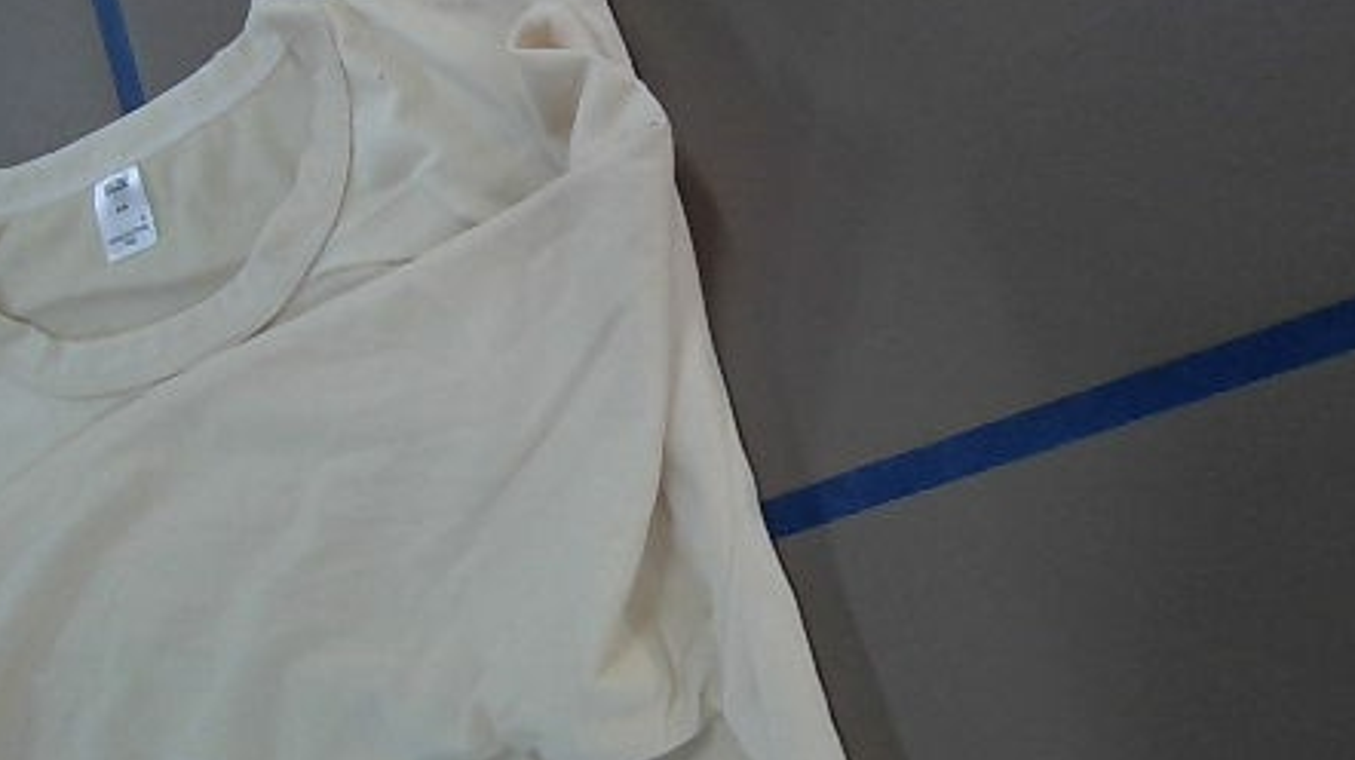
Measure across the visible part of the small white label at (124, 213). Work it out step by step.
True size ~ 2.6 cm
Endpoints: (114, 173), (134, 253)
Size in pixels = sqrt((134 - 114)**2 + (253 - 173)**2) = 82 px
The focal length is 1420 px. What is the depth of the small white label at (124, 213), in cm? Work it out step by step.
Depth = focal length * true size / size in pixels = 1420 * 2.6 / 82 = 45.0 cm
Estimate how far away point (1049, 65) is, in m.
0.32
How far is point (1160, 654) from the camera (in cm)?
30.6
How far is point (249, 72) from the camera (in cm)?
41.7
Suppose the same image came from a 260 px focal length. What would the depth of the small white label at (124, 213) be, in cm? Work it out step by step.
Depth = focal length * true size / size in pixels = 260 * 2.6 / 82 = 8.2 cm
